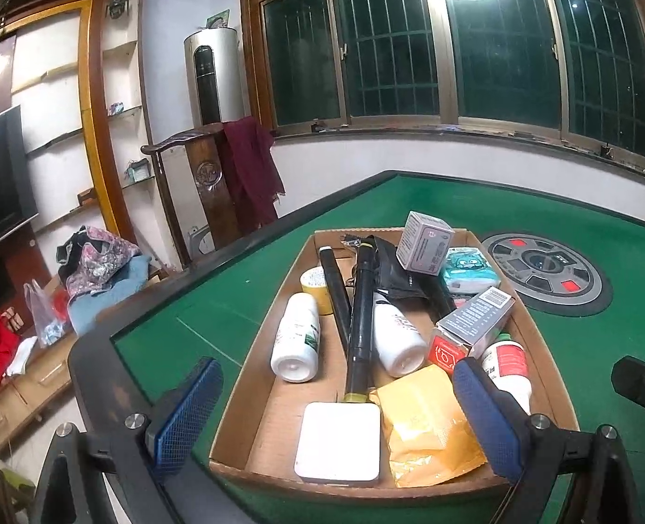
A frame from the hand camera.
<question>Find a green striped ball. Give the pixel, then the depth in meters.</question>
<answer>no green striped ball in view</answer>
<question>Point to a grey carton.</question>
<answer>(474, 318)</answer>
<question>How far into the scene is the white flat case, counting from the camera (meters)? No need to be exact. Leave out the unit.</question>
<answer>0.12</answer>
